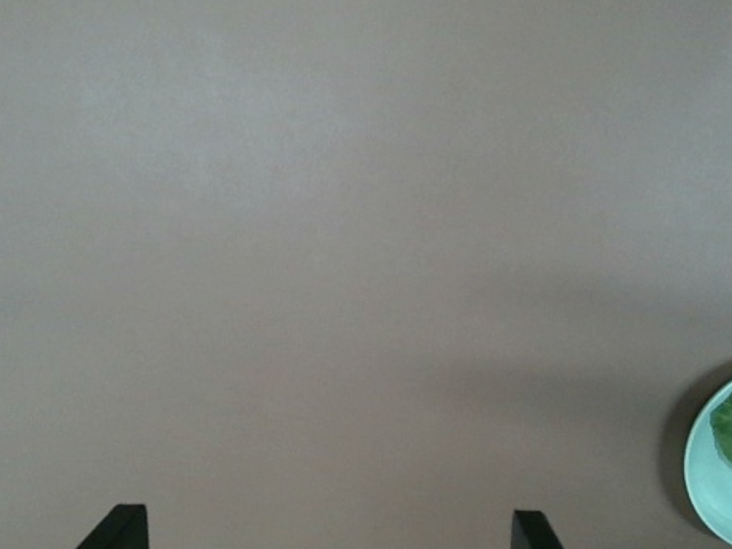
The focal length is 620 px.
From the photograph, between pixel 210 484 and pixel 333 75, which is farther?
pixel 210 484

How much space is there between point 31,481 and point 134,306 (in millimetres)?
229

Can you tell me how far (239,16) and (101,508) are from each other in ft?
1.687

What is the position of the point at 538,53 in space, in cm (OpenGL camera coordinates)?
(15.3, 19.6, -55.6)

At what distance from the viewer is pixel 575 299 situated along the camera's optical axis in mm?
581

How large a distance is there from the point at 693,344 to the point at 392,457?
31.0 cm

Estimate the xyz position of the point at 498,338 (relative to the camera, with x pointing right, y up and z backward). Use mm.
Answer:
(128, -62, -591)

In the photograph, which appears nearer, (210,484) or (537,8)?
(537,8)

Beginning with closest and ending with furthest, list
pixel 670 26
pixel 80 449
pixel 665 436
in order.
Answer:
pixel 670 26
pixel 665 436
pixel 80 449

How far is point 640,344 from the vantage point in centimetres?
58.3

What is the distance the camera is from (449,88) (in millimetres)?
565

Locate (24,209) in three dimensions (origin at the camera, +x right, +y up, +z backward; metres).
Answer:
(-0.333, 0.063, -0.603)

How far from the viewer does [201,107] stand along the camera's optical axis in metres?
0.580

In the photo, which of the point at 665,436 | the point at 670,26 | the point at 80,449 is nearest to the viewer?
the point at 670,26

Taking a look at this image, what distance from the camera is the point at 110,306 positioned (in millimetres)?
611

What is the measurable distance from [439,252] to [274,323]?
17.4cm

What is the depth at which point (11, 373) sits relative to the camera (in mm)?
627

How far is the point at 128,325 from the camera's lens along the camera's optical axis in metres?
0.612

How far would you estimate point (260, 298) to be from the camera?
1.970ft

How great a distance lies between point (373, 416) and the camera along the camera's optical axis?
1.996ft

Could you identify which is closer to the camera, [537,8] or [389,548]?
[537,8]

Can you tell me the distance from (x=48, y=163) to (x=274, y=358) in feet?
0.940

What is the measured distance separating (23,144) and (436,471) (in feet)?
1.688
